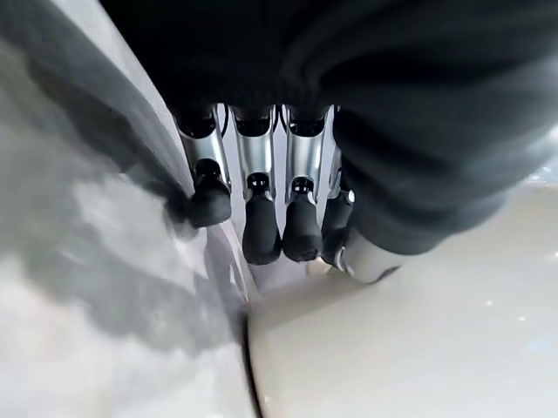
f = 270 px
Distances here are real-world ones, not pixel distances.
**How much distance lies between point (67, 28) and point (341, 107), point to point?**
Approx. 2.9 inches

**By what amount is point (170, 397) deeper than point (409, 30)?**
Approx. 0.8 inches

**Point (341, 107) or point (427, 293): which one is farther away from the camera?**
Point (427, 293)

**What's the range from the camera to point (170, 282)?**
Approx. 3.1 inches

